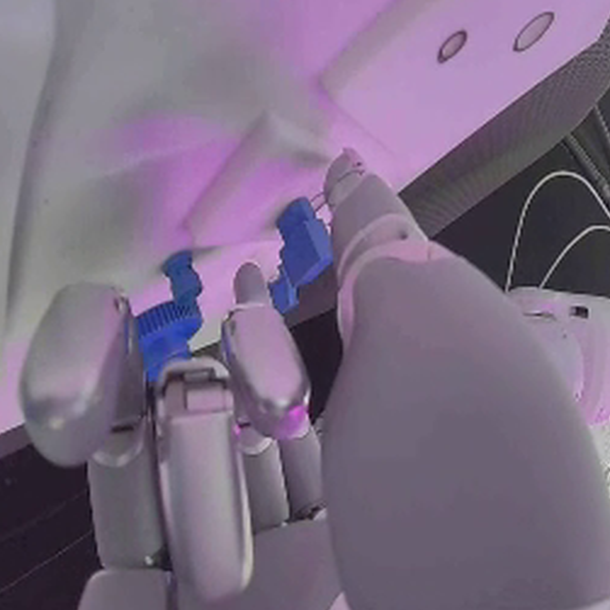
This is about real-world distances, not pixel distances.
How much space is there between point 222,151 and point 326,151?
0.045 m

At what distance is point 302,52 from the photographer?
0.262 ft

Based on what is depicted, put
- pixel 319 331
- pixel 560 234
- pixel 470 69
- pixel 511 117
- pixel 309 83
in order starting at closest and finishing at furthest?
pixel 309 83 → pixel 470 69 → pixel 511 117 → pixel 560 234 → pixel 319 331

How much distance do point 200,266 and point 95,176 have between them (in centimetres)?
8.8

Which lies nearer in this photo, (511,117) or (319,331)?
(511,117)

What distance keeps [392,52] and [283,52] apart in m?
0.034

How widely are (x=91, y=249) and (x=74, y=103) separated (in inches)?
1.97

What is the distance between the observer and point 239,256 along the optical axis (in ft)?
0.592

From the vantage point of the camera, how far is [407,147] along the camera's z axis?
0.155m

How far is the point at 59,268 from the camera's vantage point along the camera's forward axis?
90 millimetres

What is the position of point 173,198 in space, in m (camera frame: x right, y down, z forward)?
(-0.044, -0.028, 0.104)

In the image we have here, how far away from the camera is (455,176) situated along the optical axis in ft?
0.960

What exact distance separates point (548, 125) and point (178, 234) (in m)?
0.400

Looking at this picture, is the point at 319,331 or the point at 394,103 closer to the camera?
the point at 394,103

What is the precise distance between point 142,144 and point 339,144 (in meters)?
0.080

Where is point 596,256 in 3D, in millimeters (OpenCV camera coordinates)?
(693, -103, 583)

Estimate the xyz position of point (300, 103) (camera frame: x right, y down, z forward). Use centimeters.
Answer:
(-0.2, -5.2, 9.8)

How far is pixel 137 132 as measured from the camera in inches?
2.86

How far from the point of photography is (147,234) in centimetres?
11.1

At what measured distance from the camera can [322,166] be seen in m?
0.131

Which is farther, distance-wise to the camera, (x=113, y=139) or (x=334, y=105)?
(x=334, y=105)

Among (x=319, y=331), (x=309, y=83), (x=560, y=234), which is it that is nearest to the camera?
(x=309, y=83)

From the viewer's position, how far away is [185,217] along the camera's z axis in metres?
0.118
